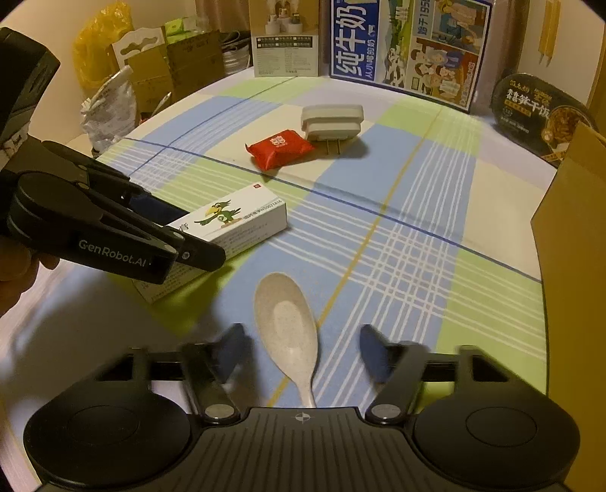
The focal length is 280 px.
Question: In this photo, does the spot at pixel (237,279) lie less than 4in from the point the shot was taken from?
Answer: No.

Question: Any idea how far the spot at pixel (394,289) is from the spot at pixel (347,311)? Use inches.
Answer: 1.5in.

Question: Give the range difference of the spot at pixel (373,141) relative to the spot at pixel (341,226). Use inches.
Answer: 3.3in.

Question: how far away is the spot at pixel (394,289) from the camera in this shot
Use inches.
Answer: 7.5in.

Question: Is it the case that the spot at pixel (499,109) lies farther from the camera than the spot at pixel (347,311)?
Answer: Yes.

